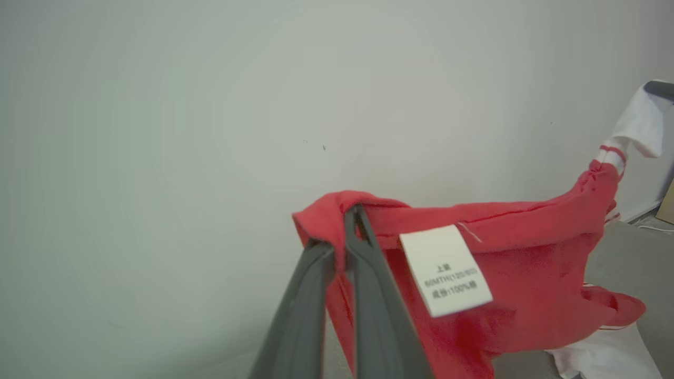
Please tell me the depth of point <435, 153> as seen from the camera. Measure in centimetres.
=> The camera sees point <435, 153> at a depth of 48cm.
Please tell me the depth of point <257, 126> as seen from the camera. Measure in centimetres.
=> The camera sees point <257, 126> at a depth of 36cm.
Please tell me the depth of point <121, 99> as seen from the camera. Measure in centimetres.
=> The camera sees point <121, 99> at a depth of 30cm.
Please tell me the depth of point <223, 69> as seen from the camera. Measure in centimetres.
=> The camera sees point <223, 69> at a depth of 33cm.
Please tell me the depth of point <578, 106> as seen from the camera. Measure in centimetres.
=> The camera sees point <578, 106> at a depth of 56cm.
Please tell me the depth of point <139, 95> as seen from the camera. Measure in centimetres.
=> The camera sees point <139, 95> at a depth of 31cm.
